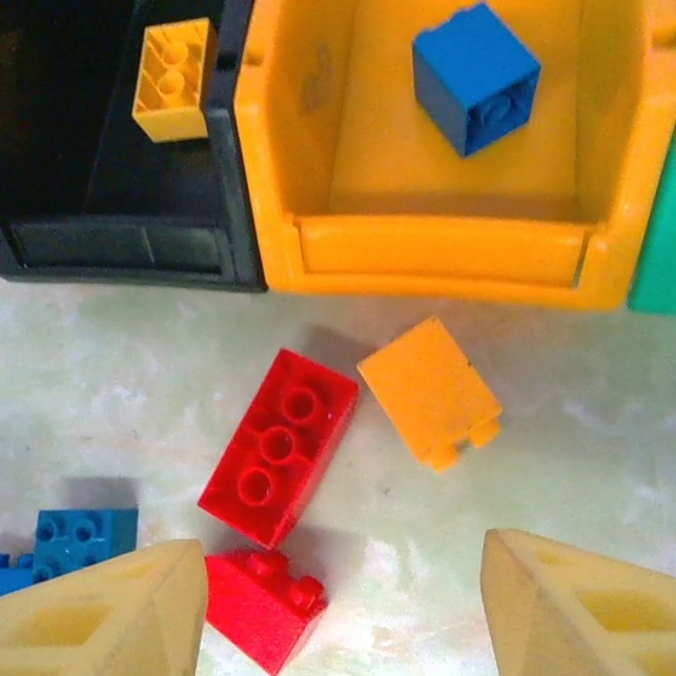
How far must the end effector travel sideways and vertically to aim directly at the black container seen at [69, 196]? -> Left: 0.124 m, up: 0.027 m.
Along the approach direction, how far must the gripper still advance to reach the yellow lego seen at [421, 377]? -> About 0.091 m.
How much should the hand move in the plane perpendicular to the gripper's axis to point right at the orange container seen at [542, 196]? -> Right: 0.081 m, up: 0.033 m.
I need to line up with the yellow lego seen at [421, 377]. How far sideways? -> Right: 0.027 m.
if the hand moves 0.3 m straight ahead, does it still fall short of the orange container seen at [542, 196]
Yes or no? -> No.
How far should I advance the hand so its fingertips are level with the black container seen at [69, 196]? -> About 0.191 m.
